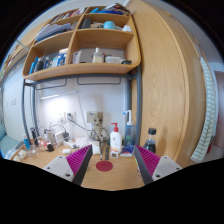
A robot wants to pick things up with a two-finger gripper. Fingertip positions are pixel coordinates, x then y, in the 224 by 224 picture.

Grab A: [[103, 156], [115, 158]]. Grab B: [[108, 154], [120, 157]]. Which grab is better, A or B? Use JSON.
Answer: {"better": "B", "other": "slips"}

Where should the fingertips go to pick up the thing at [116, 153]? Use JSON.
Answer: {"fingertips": [[107, 155], [120, 156]]}

